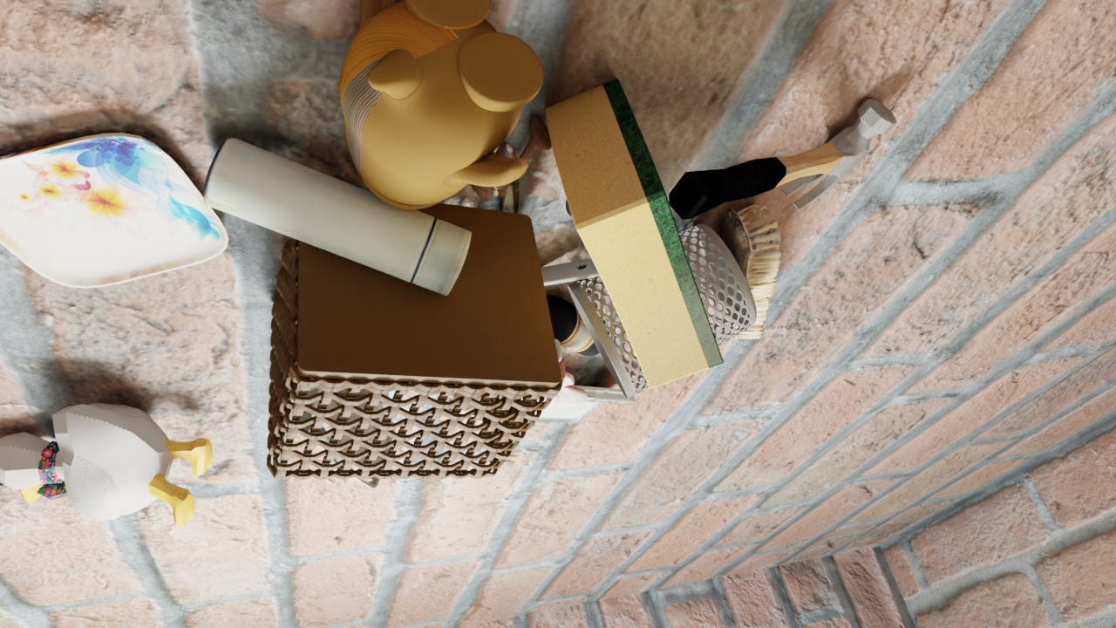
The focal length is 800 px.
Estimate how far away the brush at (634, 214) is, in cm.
76.8
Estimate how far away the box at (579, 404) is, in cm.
130.0
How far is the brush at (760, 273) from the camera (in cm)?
105.9
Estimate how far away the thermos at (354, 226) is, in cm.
72.6
